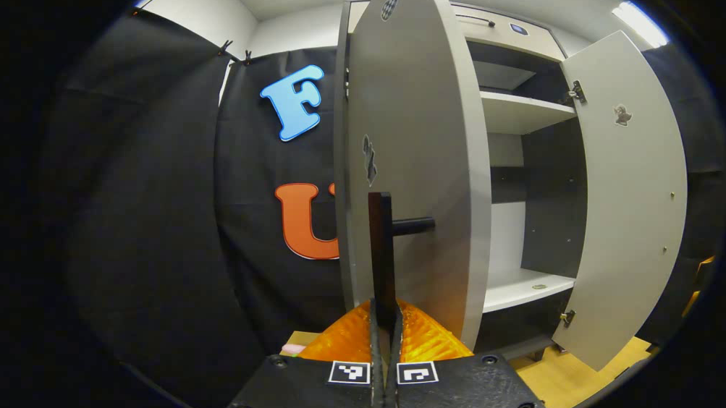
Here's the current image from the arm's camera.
which is deeper the surface at (525, 74) or the surface at (228, 296) The more distant is the surface at (228, 296).
The surface at (286, 207) and the surface at (507, 348): which of them is farther from the lens? Looks like the surface at (286, 207).
Which lies at the greater depth: the surface at (216, 284) or the surface at (491, 117)? The surface at (216, 284) lies farther out.
What's the spatial distance between the surface at (475, 189) and the surface at (286, 207)? ~73.7 centimetres
